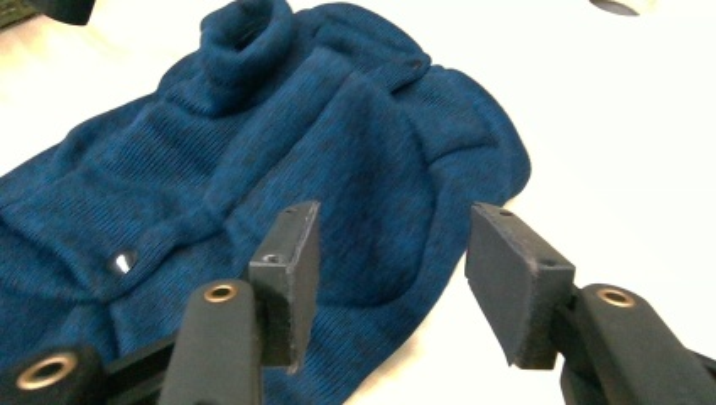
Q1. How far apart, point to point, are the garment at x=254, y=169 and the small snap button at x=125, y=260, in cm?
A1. 7.1 centimetres

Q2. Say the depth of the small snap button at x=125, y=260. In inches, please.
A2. 6.3 inches

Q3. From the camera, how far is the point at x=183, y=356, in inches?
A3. 2.1 inches

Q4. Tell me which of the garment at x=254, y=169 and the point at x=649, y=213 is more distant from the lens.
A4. The point at x=649, y=213

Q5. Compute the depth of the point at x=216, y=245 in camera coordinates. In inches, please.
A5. 6.4 inches

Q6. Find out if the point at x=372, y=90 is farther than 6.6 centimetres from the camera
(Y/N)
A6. Y

